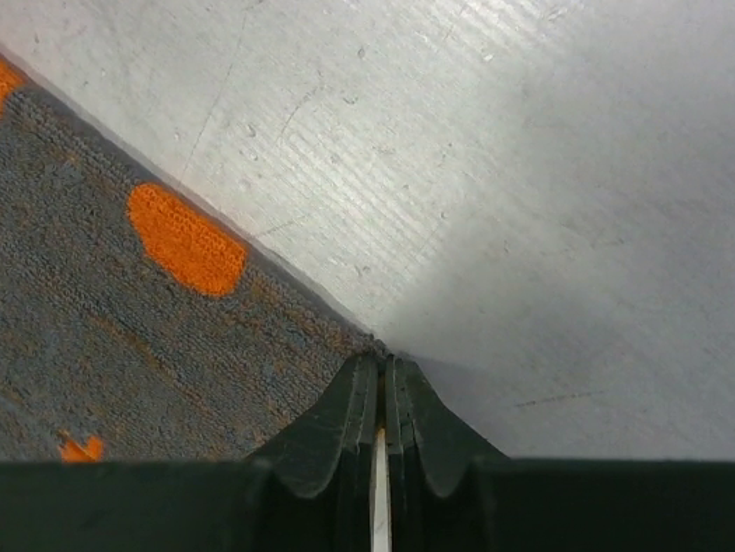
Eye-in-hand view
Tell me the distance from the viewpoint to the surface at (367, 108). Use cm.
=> Looks like 13.1 cm.
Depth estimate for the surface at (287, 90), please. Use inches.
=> Looks like 5.4 in.
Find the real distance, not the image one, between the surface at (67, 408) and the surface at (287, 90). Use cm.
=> Estimated: 13.6 cm.
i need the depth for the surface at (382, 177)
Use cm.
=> About 13.5 cm from the camera.
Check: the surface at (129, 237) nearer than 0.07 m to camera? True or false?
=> False
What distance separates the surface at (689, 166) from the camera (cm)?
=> Depth: 11.2 cm.
